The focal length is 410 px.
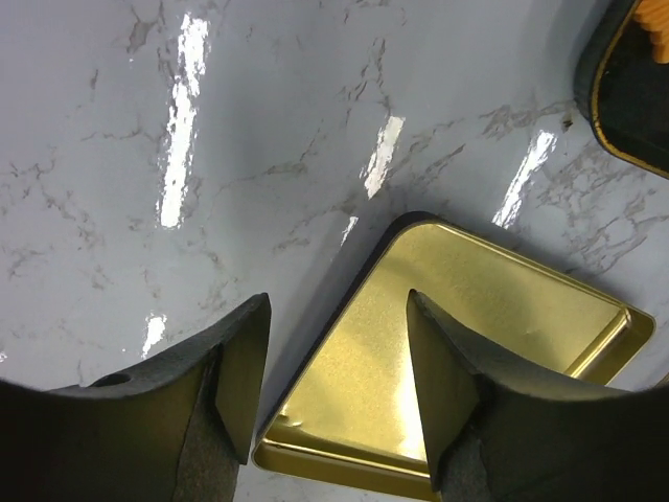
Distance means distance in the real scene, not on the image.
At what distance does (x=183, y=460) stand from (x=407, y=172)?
0.445 feet

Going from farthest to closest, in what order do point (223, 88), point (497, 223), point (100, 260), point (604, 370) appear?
point (604, 370)
point (497, 223)
point (100, 260)
point (223, 88)

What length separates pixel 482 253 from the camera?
0.194 meters

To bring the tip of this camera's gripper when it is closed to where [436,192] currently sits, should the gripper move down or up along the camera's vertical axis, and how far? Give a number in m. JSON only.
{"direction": "up", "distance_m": 0.045}

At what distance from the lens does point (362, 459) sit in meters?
0.257

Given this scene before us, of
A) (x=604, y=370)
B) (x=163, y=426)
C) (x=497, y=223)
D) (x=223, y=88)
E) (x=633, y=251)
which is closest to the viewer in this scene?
(x=163, y=426)

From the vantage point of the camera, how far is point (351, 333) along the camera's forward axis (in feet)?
0.684

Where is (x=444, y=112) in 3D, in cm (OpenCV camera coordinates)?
(4.1, -5.6, 16.2)

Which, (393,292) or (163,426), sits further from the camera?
(393,292)

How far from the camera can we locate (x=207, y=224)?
170mm

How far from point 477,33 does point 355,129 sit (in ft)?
0.184

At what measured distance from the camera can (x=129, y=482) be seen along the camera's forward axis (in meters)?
0.058

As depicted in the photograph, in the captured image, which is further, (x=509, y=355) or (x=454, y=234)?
(x=454, y=234)

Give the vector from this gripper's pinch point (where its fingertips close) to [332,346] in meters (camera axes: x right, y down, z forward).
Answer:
(-0.002, 0.030, 0.062)

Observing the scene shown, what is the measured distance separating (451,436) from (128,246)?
0.145 metres

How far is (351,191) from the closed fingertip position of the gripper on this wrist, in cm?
5.1

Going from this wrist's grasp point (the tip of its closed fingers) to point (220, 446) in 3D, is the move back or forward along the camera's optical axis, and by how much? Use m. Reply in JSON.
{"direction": "back", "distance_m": 0.059}

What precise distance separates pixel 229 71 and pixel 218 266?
8.0 centimetres

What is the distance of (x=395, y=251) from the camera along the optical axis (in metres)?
0.186

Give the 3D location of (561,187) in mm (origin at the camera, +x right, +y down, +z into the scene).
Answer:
(102, -30, 187)

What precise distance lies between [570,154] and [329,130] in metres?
0.108

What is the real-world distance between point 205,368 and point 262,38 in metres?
0.113

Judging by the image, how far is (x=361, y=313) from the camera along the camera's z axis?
0.202m

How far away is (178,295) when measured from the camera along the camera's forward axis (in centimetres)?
18.4

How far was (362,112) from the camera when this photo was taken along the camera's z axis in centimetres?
15.8

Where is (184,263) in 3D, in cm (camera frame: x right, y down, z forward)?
(-6.8, 0.4, 17.7)

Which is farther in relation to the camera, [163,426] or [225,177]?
[225,177]
